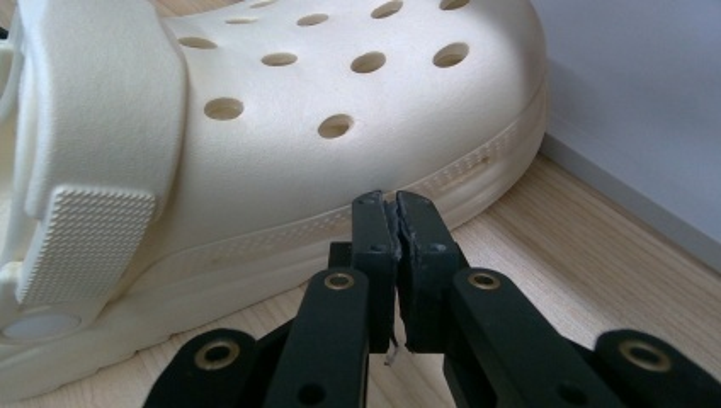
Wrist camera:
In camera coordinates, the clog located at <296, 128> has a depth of 3.7 inches.
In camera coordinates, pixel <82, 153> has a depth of 3.4 inches.
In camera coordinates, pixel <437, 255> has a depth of 3.0 inches.
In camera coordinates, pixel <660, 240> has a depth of 5.1 inches.
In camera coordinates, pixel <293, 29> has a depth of 5.0 inches.
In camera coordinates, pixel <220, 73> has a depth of 3.8 inches.
